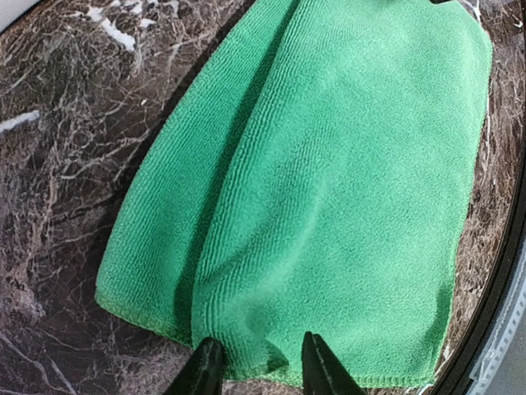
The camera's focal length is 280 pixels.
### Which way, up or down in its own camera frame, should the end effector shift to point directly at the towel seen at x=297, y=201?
Up

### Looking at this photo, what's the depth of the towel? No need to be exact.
11 centimeters

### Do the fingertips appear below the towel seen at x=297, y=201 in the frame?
Yes

